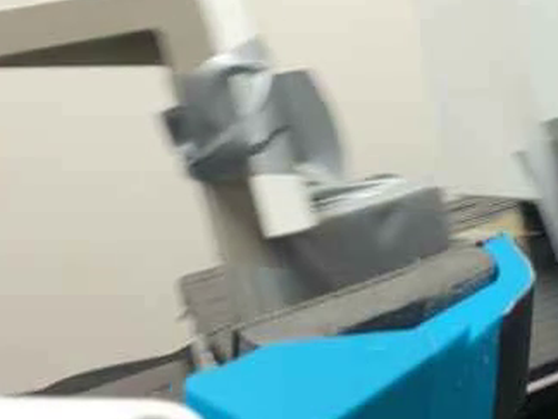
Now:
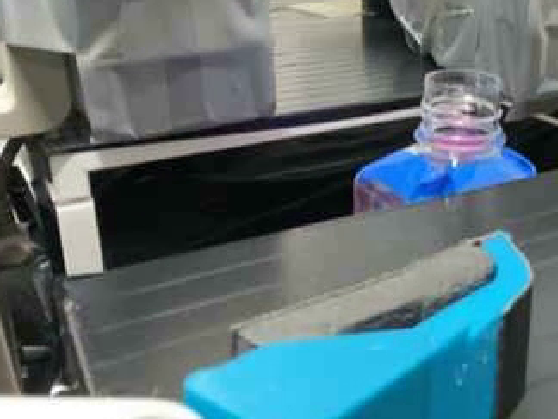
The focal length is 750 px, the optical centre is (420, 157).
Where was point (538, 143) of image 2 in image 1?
out of view
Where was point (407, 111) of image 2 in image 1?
out of view
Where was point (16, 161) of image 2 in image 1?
out of view
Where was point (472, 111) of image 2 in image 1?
out of view
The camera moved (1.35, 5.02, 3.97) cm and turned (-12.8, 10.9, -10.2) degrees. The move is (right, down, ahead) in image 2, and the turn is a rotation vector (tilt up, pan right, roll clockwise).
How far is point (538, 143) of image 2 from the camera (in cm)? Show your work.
Match in image 1: out of view, so can't triangulate
Estimated depth ≈ 85.2 cm
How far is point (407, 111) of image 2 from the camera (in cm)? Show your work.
Match in image 1: out of view, so can't triangulate
Estimated depth ≈ 42.4 cm
